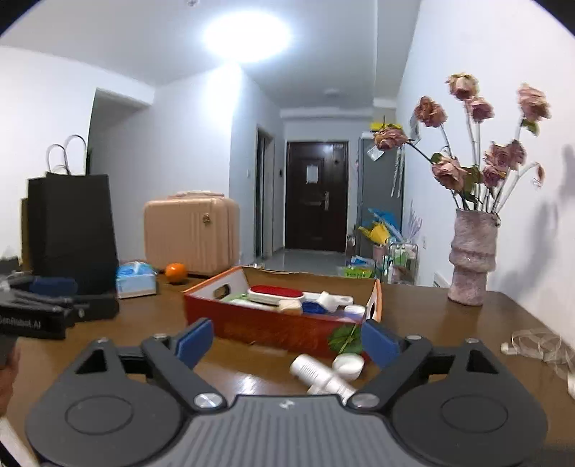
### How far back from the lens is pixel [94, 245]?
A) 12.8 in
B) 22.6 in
B) 22.6 in

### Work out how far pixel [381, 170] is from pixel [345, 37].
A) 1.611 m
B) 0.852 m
A) 1.611 m

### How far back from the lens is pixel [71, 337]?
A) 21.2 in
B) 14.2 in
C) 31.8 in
B) 14.2 in

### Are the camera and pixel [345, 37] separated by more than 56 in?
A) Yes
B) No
A) Yes

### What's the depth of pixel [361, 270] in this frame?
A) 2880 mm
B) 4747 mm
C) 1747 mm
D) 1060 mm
A) 2880 mm

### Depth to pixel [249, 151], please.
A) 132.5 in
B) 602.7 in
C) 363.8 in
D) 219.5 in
A) 132.5 in

